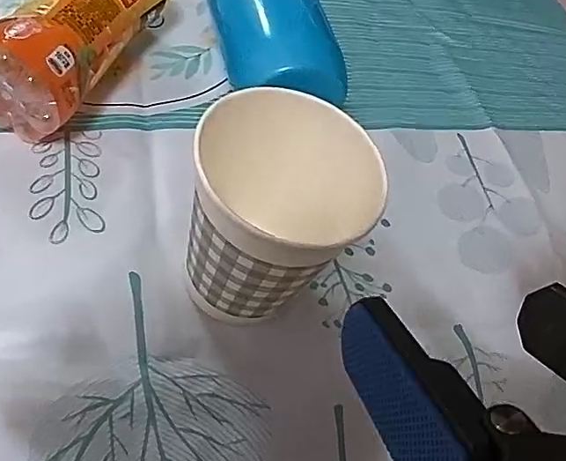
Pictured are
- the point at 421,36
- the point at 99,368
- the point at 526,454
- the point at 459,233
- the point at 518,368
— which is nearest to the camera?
the point at 526,454

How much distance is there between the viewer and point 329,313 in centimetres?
26.0

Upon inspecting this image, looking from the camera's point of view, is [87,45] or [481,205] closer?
[87,45]

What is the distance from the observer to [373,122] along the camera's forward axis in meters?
0.338

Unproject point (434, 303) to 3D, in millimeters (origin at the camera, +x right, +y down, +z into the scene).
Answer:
(82, 40, 281)

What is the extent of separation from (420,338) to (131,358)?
0.142 meters

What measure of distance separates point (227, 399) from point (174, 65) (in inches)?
7.91

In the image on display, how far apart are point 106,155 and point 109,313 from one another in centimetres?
8.9

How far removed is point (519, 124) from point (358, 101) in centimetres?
14.1

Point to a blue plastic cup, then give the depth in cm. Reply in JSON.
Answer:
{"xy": [274, 32], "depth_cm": 27.7}

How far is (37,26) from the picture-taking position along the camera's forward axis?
22.2 cm

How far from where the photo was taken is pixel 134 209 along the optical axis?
25.8 centimetres

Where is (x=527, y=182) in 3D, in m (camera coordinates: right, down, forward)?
(0.174, -0.026, 0.352)

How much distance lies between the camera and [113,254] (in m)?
0.243

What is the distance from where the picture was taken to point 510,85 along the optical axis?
0.408 meters

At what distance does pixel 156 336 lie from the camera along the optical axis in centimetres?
22.9

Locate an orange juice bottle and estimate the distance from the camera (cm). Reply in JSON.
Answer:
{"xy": [71, 32], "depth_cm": 23.5}

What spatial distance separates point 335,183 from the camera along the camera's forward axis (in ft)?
0.685

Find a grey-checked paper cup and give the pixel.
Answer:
(274, 210)

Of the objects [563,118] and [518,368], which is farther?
[563,118]
